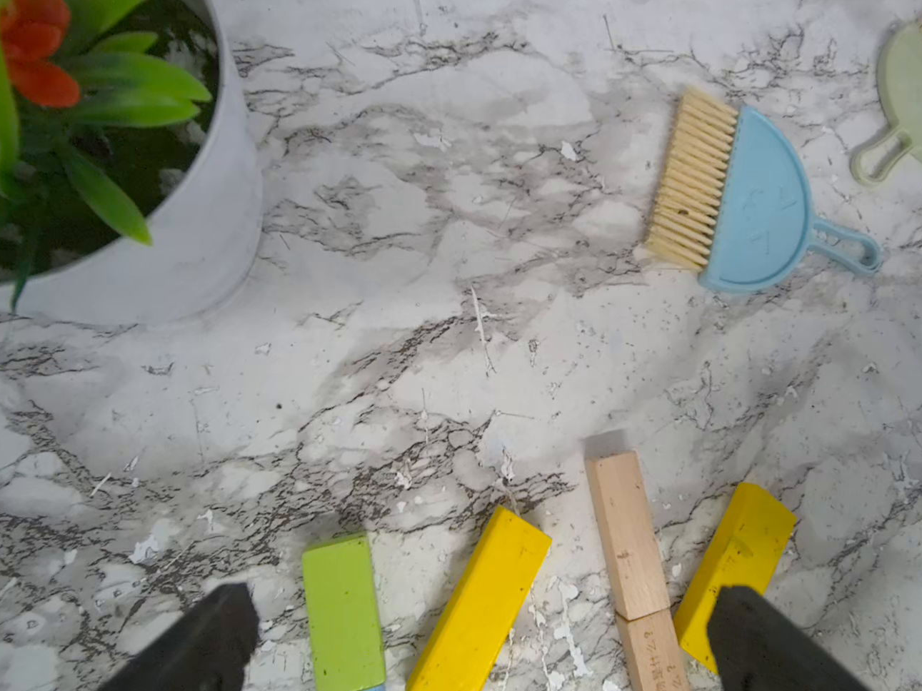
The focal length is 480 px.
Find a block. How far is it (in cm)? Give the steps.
Pixel: (460, 653)
Edge pixels: (446, 604), (508, 633)
Size in the image = sqrt((508 - 446)^2 + (633 - 604)^2) = 68 px
Real size: about 3.2 cm
Distance = focal length * real size / size in the image = 480 * 3.2 / 68 = 22.6 cm
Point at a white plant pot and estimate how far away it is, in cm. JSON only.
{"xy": [131, 284], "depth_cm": 15.2}
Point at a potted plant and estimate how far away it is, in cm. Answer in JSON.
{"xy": [51, 46], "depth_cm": 10.1}
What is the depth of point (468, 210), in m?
0.279
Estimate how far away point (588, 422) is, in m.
0.271
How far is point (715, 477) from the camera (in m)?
0.280
